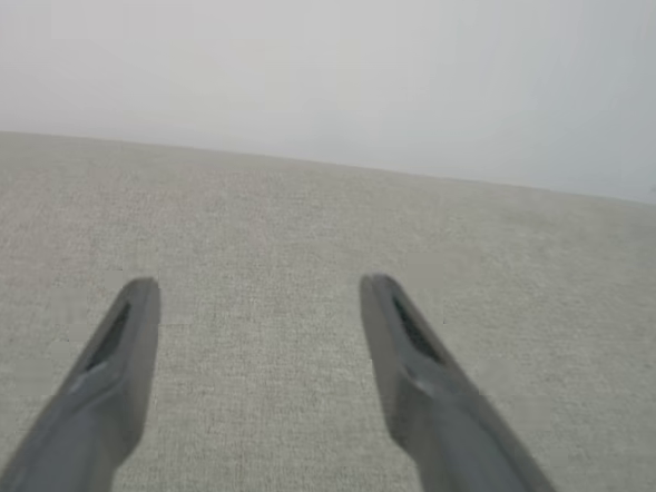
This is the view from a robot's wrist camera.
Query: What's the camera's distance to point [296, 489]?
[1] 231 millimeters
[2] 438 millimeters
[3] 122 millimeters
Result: [1]
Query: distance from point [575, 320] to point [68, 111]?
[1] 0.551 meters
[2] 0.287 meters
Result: [1]
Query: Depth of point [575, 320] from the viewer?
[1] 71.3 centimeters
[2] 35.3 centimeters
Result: [2]
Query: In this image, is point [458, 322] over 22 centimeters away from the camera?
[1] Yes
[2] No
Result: [1]
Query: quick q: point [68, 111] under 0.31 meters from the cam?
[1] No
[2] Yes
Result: [1]
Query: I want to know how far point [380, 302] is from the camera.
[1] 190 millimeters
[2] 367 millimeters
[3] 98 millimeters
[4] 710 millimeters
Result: [3]
